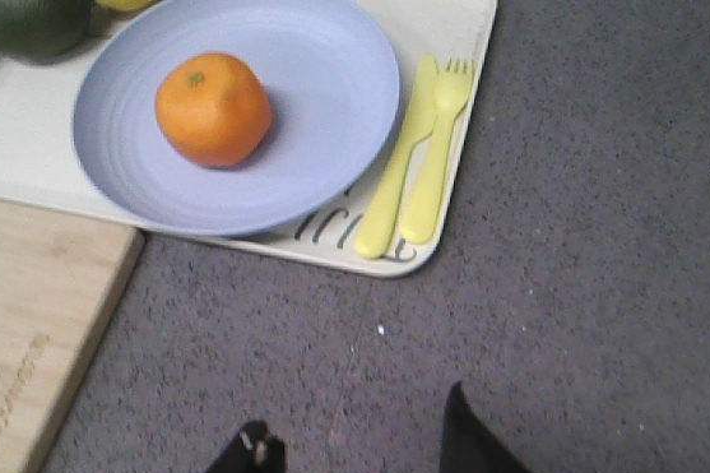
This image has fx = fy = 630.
Does the orange at 213,107 come before or after the image centre in a left-to-right scan?
A) before
B) after

A

Which side of the photo is the orange at 213,107 not on, left or right?
A) left
B) right

B

